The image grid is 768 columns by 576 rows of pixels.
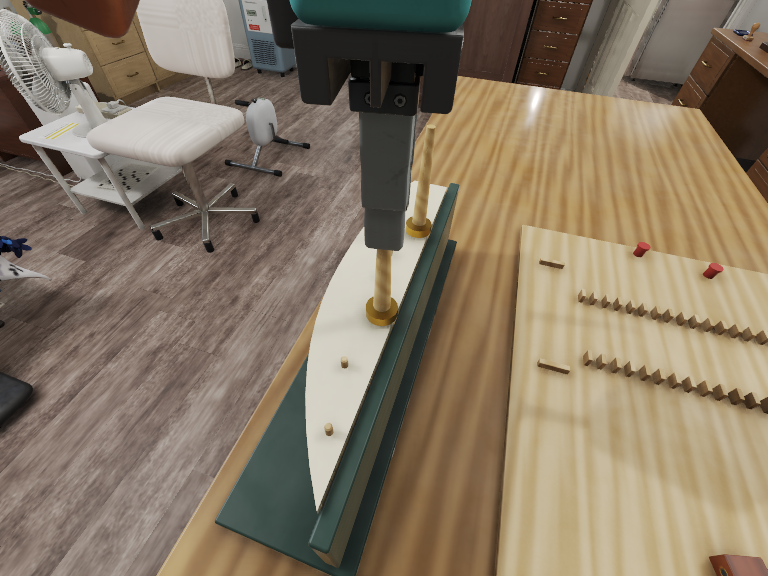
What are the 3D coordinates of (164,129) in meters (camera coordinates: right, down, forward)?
(-0.896, -0.647, 1.436)

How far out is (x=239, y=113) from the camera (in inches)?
63.67

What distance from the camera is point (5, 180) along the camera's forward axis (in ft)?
6.980

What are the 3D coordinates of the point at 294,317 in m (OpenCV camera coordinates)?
(-0.381, 0.126, 1.499)

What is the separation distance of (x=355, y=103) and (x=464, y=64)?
3120 millimetres

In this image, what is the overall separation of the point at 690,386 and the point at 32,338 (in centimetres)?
199.0

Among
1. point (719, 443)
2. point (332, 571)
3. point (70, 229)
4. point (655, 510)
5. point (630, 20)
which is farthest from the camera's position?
point (630, 20)

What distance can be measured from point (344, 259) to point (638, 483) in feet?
1.015

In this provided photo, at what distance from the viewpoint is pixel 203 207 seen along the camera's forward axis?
72.18 inches

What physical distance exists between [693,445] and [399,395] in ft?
0.866

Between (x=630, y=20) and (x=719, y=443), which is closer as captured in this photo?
(x=719, y=443)

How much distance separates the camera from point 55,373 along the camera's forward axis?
1294 mm

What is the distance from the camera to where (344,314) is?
274mm

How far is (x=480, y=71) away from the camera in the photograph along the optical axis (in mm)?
2697

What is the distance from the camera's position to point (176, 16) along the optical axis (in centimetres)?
144.0

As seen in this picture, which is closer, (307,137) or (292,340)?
(292,340)

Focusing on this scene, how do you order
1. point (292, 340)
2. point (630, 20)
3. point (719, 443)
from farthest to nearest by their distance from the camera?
point (630, 20), point (292, 340), point (719, 443)

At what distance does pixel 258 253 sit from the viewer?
1.760 meters

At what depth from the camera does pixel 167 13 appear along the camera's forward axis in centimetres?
144.4

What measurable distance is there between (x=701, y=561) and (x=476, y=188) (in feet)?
1.672

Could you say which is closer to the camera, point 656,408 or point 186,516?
point 656,408

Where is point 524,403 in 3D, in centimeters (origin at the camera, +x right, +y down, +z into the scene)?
(13.3, 11.0, 33.4)

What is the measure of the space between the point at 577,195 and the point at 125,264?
1.903m
